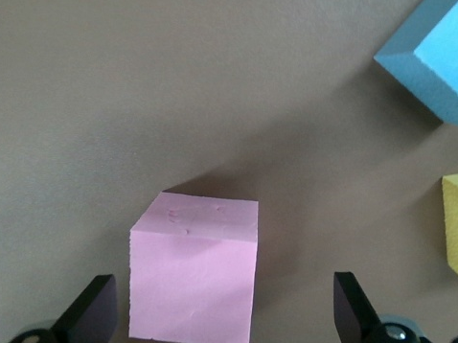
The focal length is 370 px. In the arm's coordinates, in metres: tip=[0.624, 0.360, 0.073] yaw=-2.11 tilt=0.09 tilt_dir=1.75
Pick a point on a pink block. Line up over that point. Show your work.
Pink block: pixel (193, 243)
Going straight down, the gripper lands at: (228, 265)
Gap right in the image ~ -0.017 m
Gap up in the image ~ 0.011 m
Image right, in the arm's axes = (cos(yaw), sin(yaw)) = (cos(-2.11), sin(-2.11)) = (-0.513, -0.858)
Image up, in the arm's axes = (-sin(yaw), cos(yaw)) = (0.858, -0.513)
Move = gap right * image right + gap up * image up = -0.017 * (-0.513, -0.858) + 0.011 * (0.858, -0.513) = (0.018, 0.009) m
New position = tip + move = (0.624, 0.360) + (0.018, 0.009) = (0.642, 0.369) m
Length of the move = sqrt(0.018**2 + 0.009**2) = 0.02012 m
Already lined up (within 0.02 m)? 0.02012 >= 0.02, so no
